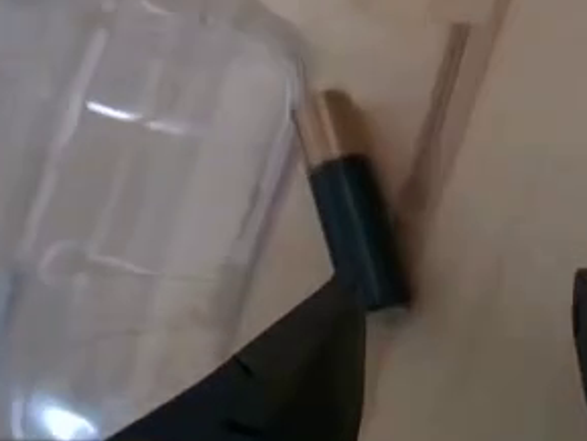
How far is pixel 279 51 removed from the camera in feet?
0.534

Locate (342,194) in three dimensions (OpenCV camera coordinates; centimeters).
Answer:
(1.0, -0.5, 13.5)

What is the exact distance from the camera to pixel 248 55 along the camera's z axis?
0.168 m

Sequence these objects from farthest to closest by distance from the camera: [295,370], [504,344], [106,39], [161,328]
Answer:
[106,39]
[161,328]
[504,344]
[295,370]

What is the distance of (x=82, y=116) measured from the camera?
0.663ft

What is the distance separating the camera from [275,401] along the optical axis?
0.219 ft

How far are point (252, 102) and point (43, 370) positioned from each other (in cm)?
9.5

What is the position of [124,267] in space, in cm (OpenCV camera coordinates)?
(-4.3, 1.2, 18.2)

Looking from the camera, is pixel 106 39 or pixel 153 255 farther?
pixel 106 39

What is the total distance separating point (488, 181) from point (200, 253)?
2.94 inches

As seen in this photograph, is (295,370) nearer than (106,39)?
Yes

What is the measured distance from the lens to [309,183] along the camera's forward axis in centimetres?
14.5

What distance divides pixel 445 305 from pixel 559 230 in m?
0.027

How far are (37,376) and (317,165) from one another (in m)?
0.107

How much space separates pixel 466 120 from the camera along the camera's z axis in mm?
131

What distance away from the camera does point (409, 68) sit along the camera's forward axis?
5.54 inches

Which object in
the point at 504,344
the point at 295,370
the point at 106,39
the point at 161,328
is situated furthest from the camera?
the point at 106,39

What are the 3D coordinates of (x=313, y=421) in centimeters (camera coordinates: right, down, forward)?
(0.3, 2.2, 7.4)

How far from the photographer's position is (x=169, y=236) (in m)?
0.174

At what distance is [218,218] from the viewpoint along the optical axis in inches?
6.52

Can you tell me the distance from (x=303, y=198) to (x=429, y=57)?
42 millimetres

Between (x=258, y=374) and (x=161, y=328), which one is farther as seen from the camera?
(x=161, y=328)
